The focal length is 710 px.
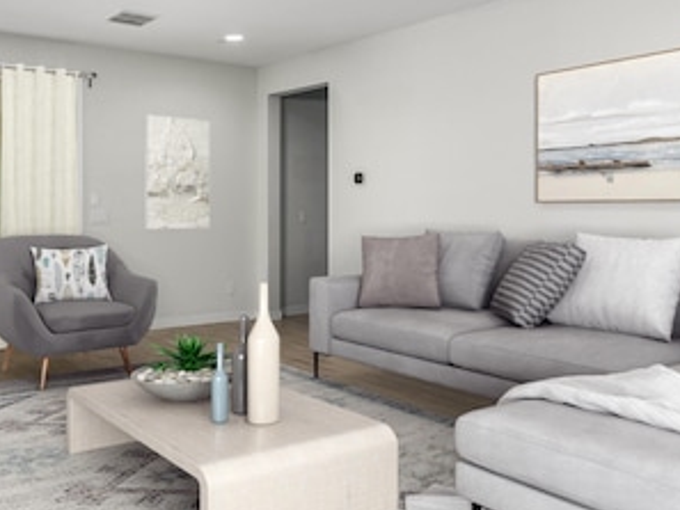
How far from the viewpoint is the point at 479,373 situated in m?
3.57

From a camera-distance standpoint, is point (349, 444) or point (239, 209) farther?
point (239, 209)

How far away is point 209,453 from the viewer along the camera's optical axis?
2.14 metres

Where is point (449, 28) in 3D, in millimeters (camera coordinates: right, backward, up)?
(723, -5038, 1574)

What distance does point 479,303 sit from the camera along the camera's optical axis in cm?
427

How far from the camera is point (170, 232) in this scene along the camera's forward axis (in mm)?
6074

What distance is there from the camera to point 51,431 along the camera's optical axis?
10.5ft

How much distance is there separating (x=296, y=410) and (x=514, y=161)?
2.70 m

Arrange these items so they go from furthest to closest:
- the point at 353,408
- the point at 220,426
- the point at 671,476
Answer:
1. the point at 353,408
2. the point at 220,426
3. the point at 671,476

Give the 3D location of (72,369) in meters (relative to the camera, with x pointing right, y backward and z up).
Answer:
(-1.76, -4.44, -0.76)

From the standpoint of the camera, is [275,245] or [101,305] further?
[275,245]

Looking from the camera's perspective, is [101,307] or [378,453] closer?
[378,453]

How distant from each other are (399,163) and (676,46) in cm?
193

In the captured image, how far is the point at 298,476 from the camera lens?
2.26m

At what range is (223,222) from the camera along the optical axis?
6.49m

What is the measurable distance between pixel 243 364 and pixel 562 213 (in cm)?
266

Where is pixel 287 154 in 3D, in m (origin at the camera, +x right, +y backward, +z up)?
(-0.54, -6.89, 0.99)

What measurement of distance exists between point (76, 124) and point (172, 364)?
3.37m

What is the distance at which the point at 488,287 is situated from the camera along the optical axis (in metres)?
4.32

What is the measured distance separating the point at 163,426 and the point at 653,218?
297cm

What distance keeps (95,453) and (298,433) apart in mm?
1098

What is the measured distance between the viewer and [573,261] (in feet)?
12.8

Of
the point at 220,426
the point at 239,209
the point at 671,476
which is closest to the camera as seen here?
the point at 671,476
